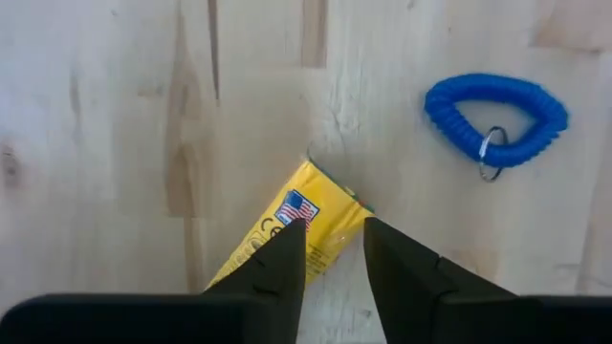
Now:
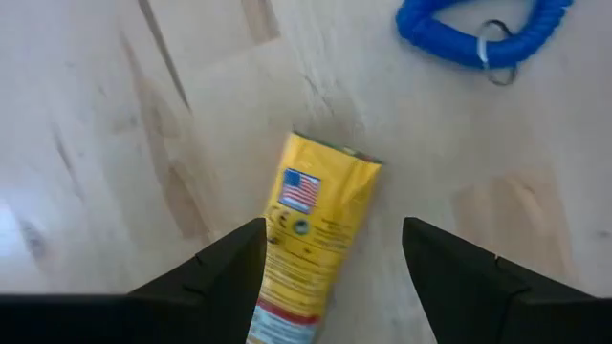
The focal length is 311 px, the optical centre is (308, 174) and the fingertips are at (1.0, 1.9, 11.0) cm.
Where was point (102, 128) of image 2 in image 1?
[125, 87]
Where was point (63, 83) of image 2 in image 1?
[102, 30]
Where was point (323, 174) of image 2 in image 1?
[323, 205]
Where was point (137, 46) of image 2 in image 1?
[189, 21]
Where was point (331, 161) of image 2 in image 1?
[332, 195]
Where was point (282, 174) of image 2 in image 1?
[286, 193]
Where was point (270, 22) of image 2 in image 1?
[321, 52]
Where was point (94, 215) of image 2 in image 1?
[85, 166]
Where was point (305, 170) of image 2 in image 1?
[308, 197]
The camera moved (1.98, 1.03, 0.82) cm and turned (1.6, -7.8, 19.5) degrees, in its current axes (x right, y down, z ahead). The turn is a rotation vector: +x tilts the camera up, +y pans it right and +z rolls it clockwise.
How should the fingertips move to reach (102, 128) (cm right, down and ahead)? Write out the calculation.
In image 1: (125, 87)
Lens distortion: small
Corrected for the turn = (125, 87) rotated by (-1.6, 7.8, -19.5) degrees = (163, 156)
Parallax in x = 163 - 102 = 61 px
Pixels from centre = 163 - 308 = -145 px
Depth = (focal length · move right - pixels from centre · move ahead) / parallax = (311 · 1.98 - (-145) · 0.82) / 61 = (615.78 - (-118.9)) / 61 = 734.68 / 61 = 12.0 cm
Right of the camera = (x - centre x) · depth / focal length = (102 - 308) · 12.0 / 311 = -7.9 cm
Down from the camera = (y - centre y) · depth / focal length = (128 - 174) · 12.0 / 311 = -1.8 cm
From the fingertips = (right, down, depth) - fingertips = (-7.9, -1.8, 12.0) - (1.0, 1.9, 11.0) = (-8.9, -3.7, 1.0) cm
Would closing now pinch that exact spot? no
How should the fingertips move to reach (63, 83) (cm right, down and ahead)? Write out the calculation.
In image 1: (102, 30)
Lens distortion: small
Corrected for the turn = (102, 30) rotated by (-1.6, 7.8, -19.5) degrees = (129, 114)
Parallax in x = 129 - 63 = 66 px
Pixels from centre = 129 - 308 = -179 px
Depth = (focal length · move right - pixels from centre · move ahead) / parallax = (311 · 1.98 - (-179) · 0.82) / 66 = (615.78 - (-146.78)) / 66 = 762.56 / 66 = 11.6 cm
Right of the camera ≈ -9.3 cm
Down from the camera ≈ -3.5 cm
From the fingertips = (right, down, depth) - fingertips = (-9.3, -3.5, 11.6) - (1.0, 1.9, 11.0) = (-10.3, -5.4, 0.6) cm
Would closing now pinch that exact spot? no
